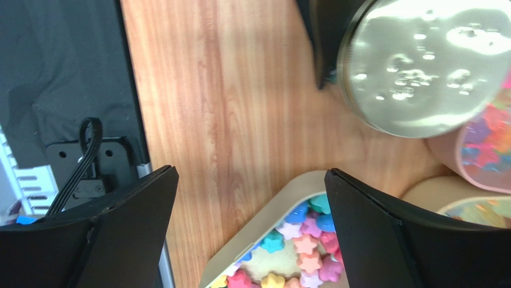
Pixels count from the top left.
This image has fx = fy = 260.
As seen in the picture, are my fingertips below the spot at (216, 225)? No.
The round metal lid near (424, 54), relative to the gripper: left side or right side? That's right.
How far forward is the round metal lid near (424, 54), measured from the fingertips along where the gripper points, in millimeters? The round metal lid near (424, 54) is 33 mm ahead.
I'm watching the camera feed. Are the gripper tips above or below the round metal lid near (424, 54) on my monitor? In the picture, the gripper tips are below the round metal lid near (424, 54).
